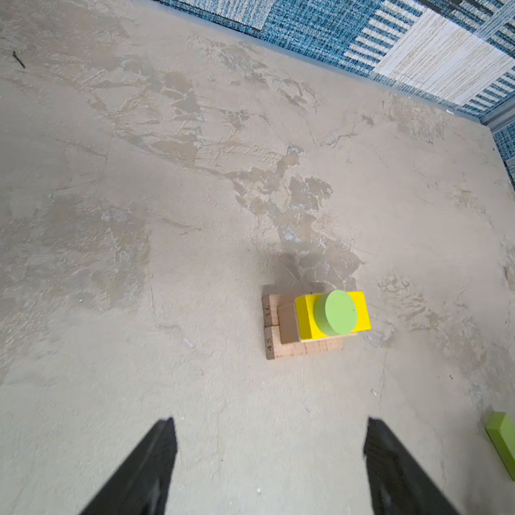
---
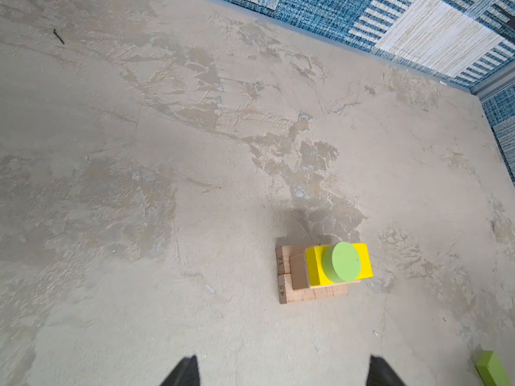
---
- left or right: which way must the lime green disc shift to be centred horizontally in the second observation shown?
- left
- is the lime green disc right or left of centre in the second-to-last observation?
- right
